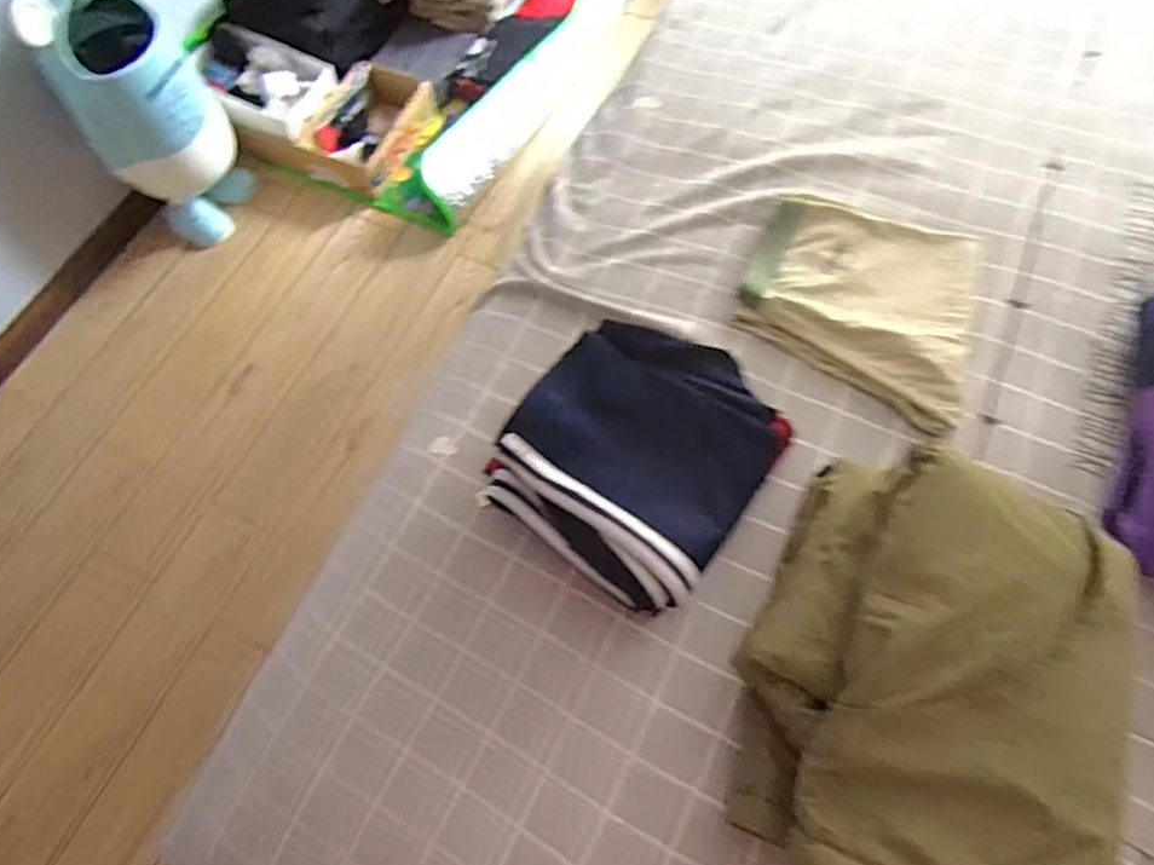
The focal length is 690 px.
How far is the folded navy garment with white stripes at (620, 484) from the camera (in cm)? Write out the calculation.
Edges: (726, 352), (568, 563)
Physical size ≈ 24.8 cm
Size in pixels = √((726 - 568)² + (563 - 352)²) = 264 px
Distance = focal length · physical size / size in pixels = 690 · 24.8 / 264 = 64.8 cm
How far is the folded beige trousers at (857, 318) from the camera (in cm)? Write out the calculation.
Edges: (737, 290), (968, 348)
Physical size ≈ 25.5 cm
Size in pixels = √((968 - 737)² + (348 - 290)²) = 238 px
Distance = focal length · physical size / size in pixels = 690 · 25.5 / 238 = 73.9 cm
